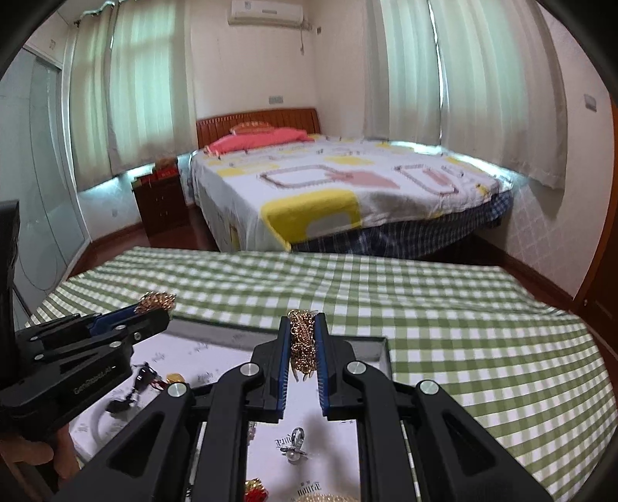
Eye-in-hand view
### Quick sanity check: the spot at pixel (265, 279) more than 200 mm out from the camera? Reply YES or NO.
YES

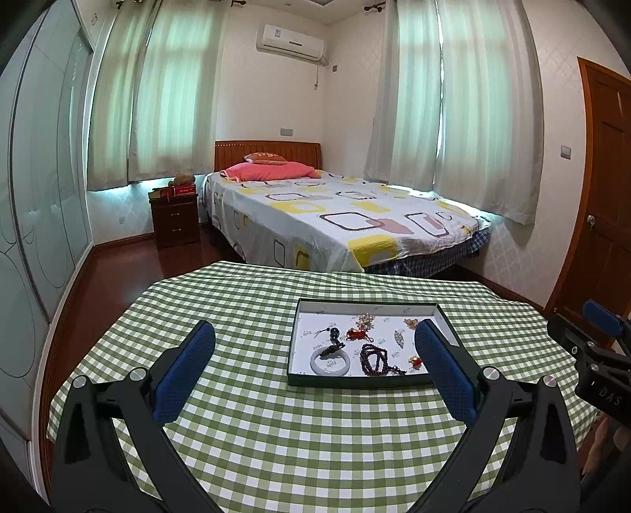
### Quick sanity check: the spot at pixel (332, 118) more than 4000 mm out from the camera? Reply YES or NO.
NO

